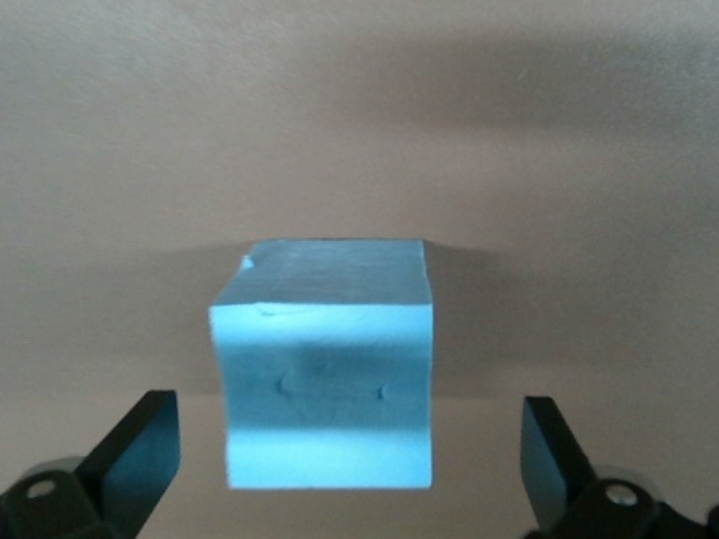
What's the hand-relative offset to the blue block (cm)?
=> Left by 0.8cm / up by 3.2cm / back by 0.4cm.
